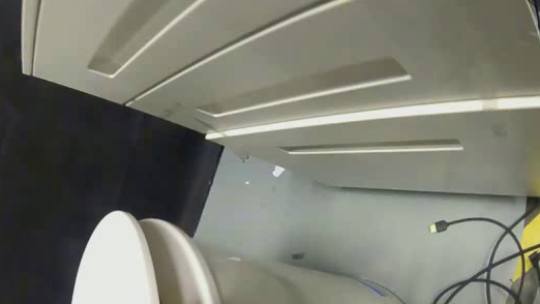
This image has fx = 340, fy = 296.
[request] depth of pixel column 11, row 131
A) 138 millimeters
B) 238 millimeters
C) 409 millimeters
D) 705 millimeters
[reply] D
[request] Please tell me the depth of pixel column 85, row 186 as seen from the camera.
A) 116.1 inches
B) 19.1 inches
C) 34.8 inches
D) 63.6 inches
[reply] C
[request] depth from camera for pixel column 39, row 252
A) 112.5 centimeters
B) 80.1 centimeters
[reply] B
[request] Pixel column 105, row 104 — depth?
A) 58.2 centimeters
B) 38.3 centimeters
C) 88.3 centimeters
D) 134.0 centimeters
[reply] C
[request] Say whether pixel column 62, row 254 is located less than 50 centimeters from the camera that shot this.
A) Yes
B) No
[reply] B
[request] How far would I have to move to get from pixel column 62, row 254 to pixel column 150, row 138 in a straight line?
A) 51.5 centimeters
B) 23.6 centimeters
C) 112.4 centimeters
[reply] A
